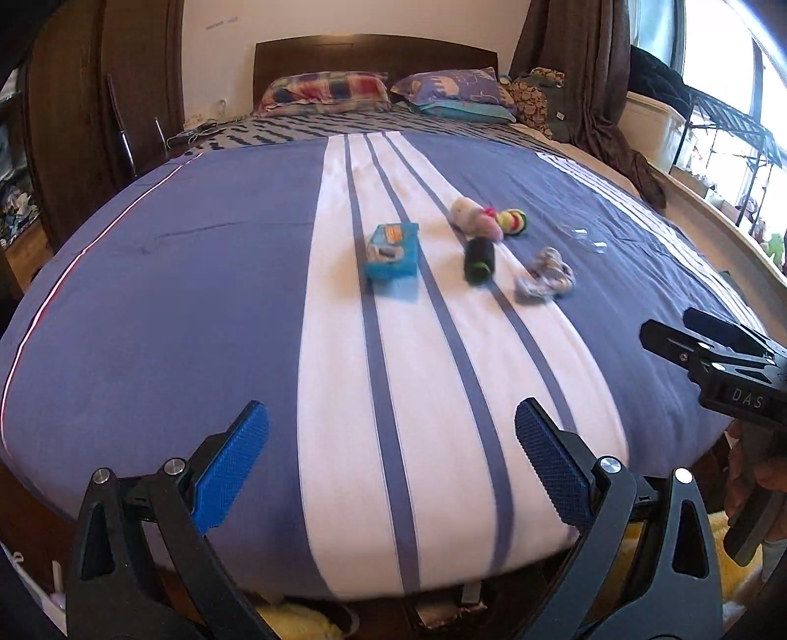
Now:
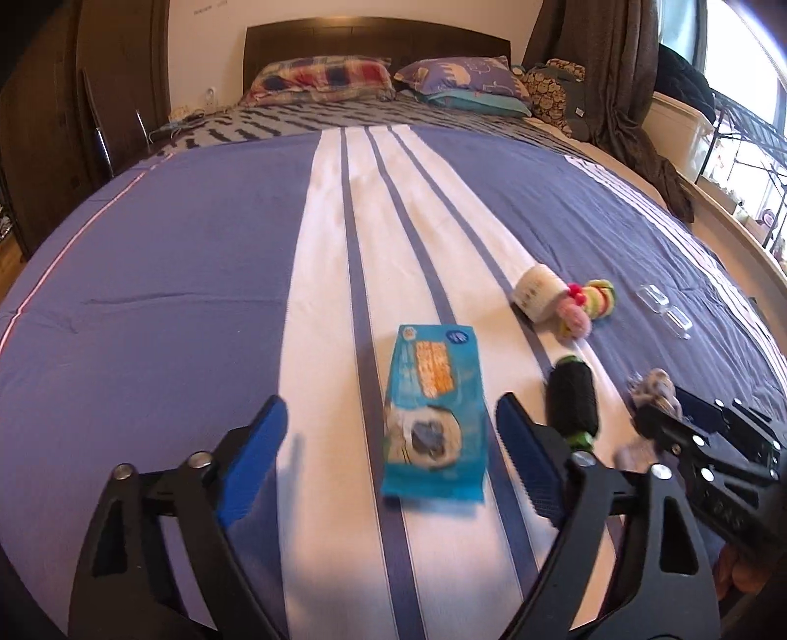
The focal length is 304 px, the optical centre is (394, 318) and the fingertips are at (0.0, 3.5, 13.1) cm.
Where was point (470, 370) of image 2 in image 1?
[412, 233]
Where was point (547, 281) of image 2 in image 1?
[467, 204]
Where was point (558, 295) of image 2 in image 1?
[474, 211]
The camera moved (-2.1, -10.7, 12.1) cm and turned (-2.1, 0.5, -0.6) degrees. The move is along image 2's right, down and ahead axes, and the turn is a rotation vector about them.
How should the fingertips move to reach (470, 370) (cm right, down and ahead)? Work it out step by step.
In image 1: (412, 233)
Lens distortion: small
With the camera's turn undone = (412, 233) rotated by (2.1, -0.5, 0.6) degrees = (410, 221)
Parallax in y = 221 - 370 = -149 px
Pixels from centre = 221 - 318 = -97 px
Depth = (focal length * move down - pixels from centre * move ahead) / parallax = (304 * (-10.7) - (-97) * 12.1) / (-149) = (-3252.8 - (-1173.7)) / (-149) = -2079.1 / (-149) = 14.0 cm
Right of the camera = (x - centre x) * depth / focal length = (470 - 394) * 14.0 / 304 = 3.5 cm
Down from the camera = (y - centre y) * depth / focal length = (370 - 318) * 14.0 / 304 = 2.4 cm
From the fingertips = (right, down, depth) - fingertips = (3.5, 2.4, 14.0) - (0.0, 3.5, 13.1) = (3.5, -1.1, 0.9) cm
Between the fingers? maybe
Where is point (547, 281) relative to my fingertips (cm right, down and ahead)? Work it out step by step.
In image 1: (467, 204)
Lens distortion: too large to triangulate
Depth: about 17.5 cm
Right of the camera: about 9.7 cm
Down from the camera: about -2.3 cm
From the fingertips = (right, down, depth) - fingertips = (9.7, -2.3, 17.5) - (0.0, 3.5, 13.1) = (9.7, -5.8, 4.4) cm
Between the fingers? no
